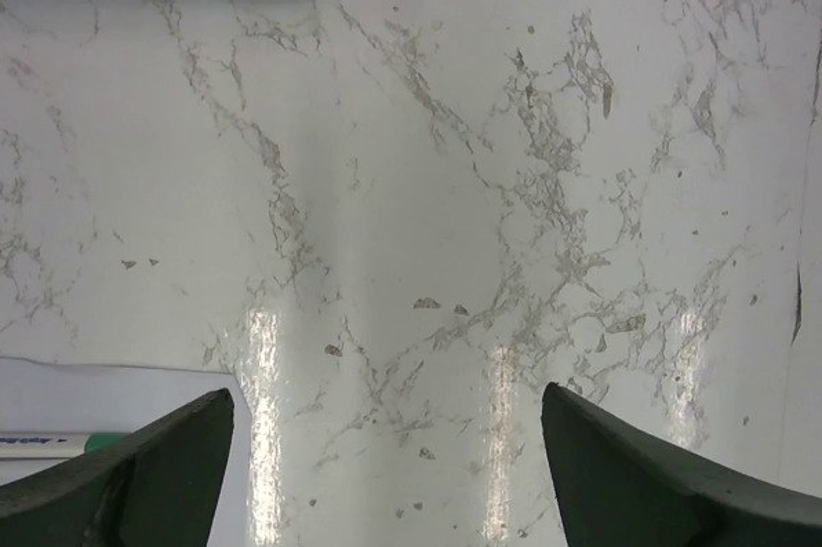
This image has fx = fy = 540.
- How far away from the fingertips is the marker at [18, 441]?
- 261 mm away.
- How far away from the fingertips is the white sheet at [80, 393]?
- 238 mm away.
